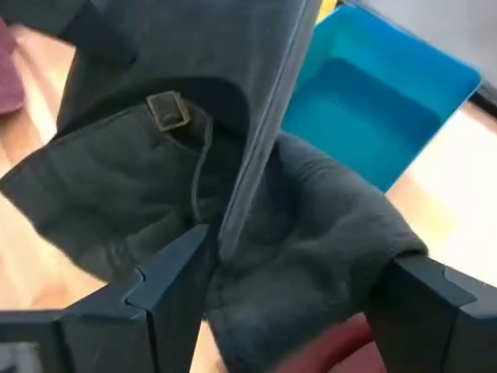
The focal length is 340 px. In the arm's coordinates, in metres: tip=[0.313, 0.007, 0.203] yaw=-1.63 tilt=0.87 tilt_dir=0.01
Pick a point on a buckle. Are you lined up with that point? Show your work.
Buckle: pixel (169, 110)
Going straight down, the gripper lands at: (286, 243)
Offset right in the image ≈ -0.059 m
Offset up in the image ≈ 0.087 m
Image right, in the arm's axes = (cos(yaw), sin(yaw)) = (cos(-1.63), sin(-1.63)) = (-0.059, -0.998)
Image up, in the arm's axes = (-sin(yaw), cos(yaw)) = (0.998, -0.059)
Move = offset right × image right + offset up × image up = -0.059 × (-0.059, -0.998) + 0.087 × (0.998, -0.059) = (0.090, 0.054) m
New position = tip + move = (0.313, 0.007) + (0.090, 0.054) = (0.403, 0.061) m
Distance to move = √(0.090² + 0.054²) = 0.105 m
Lined up (within 0.02 m)? 0.105 ≥ 0.02, so no
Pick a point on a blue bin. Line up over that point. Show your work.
Blue bin: pixel (383, 87)
Going straight down, the gripper lands at: (286, 243)
Offset right in the image ≈ 0.137 m
Offset up in the image ≈ 0.285 m
Image right, in the arm's axes = (cos(yaw), sin(yaw)) = (cos(-1.63), sin(-1.63)) = (-0.059, -0.998)
Image up, in the arm's axes = (-sin(yaw), cos(yaw)) = (0.998, -0.059)
Move = offset right × image right + offset up × image up = 0.137 × (-0.059, -0.998) + 0.285 × (0.998, -0.059) = (0.276, -0.154) m
New position = tip + move = (0.313, 0.007) + (0.276, -0.154) = (0.589, -0.147) m
Distance to move = √(0.276² + (-0.154)²) = 0.316 m
Lined up already (within 0.02 m)? 0.316 ≥ 0.02, so no
